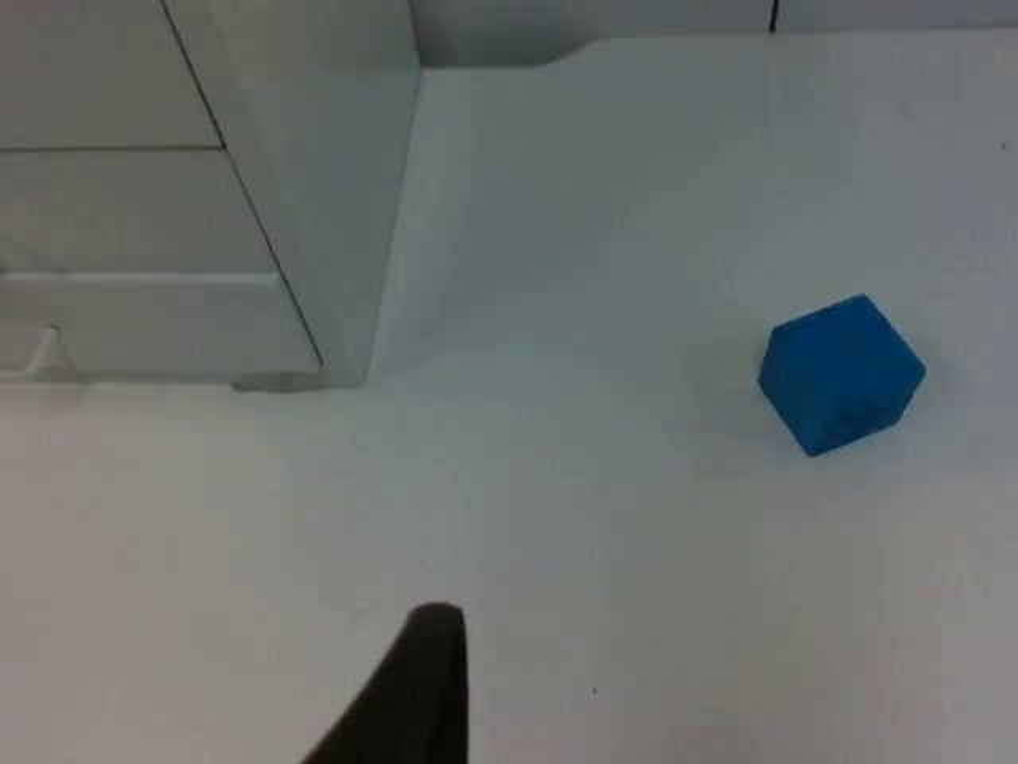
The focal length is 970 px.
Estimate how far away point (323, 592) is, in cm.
45.8
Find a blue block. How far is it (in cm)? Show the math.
Position in the image: (842, 374)
Edges: (771, 401), (909, 345)
Size in the image = √((909 - 771)² + (401 - 345)²) = 149 px
True size ≈ 6.9 cm
Depth = focal length · true size / size in the image = 970 · 6.9 / 149 = 44.9 cm
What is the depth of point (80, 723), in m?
0.435
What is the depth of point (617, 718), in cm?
41.5
